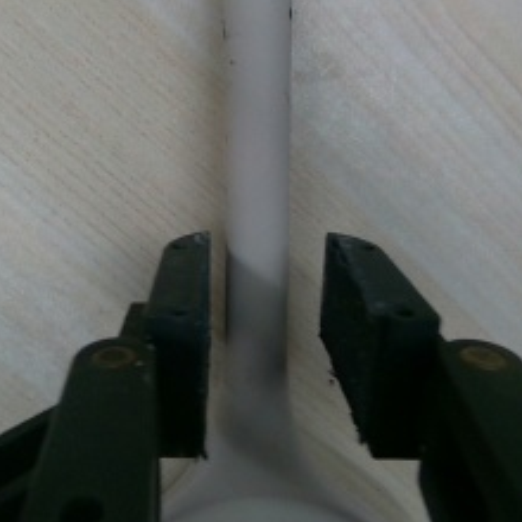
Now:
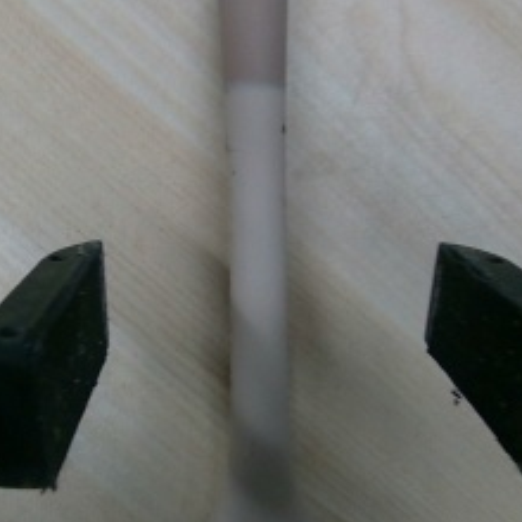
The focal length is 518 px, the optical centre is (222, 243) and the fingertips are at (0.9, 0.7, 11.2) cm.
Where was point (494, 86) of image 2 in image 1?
out of view
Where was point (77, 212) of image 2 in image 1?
[45, 113]
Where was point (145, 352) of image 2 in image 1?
[130, 277]
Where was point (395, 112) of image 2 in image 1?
[408, 10]
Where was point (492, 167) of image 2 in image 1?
[509, 75]
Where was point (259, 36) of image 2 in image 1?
out of view
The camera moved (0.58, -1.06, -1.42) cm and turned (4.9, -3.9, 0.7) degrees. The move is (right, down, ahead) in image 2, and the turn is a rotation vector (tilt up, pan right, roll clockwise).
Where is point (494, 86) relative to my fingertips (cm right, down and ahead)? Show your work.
Same point in image 1: out of view, so can't triangulate
Depth by eye ≈ 13.7 cm
Right of the camera = (x - centre x) · depth / focal length = (494 - 222) · 13.7 / 518 = 7.2 cm
Down from the camera = (y - centre y) · depth / focal length = (86 - 243) · 13.7 / 518 = -4.2 cm
Offset = (right, down, depth) - fingertips = (7.2, -4.2, 13.7) - (0.9, 0.7, 11.2) = (6.3, -4.9, 2.5) cm
Between the fingers? no
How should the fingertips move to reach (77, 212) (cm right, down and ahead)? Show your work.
Same point in image 1: (45, 113)
Lens distortion: small
Without the rotation = (45, 113) rotated by (-4.9, 3.9, -0.7) degrees = (85, 163)
Shift in y = 163 - 212 = -49 px
Pixels from centre = 163 - 243 = -80 px
Depth = (focal length · move down - pixels from centre · move ahead) / shift = (518 · (-1.06) - (-80) · (-1.42)) / (-49) = (-549.08 - 113.6) / (-49) = -662.68 / (-49) = 13.5 cm
Right of the camera = (x - centre x) · depth / focal length = (77 - 222) · 13.5 / 518 = -3.8 cm
Down from the camera = (y - centre y) · depth / focal length = (212 - 243) · 13.5 / 518 = -0.8 cm
Offset = (right, down, depth) - fingertips = (-3.8, -0.8, 13.5) - (0.9, 0.7, 11.2) = (-4.7, -1.5, 2.3) cm
Between the fingers? no
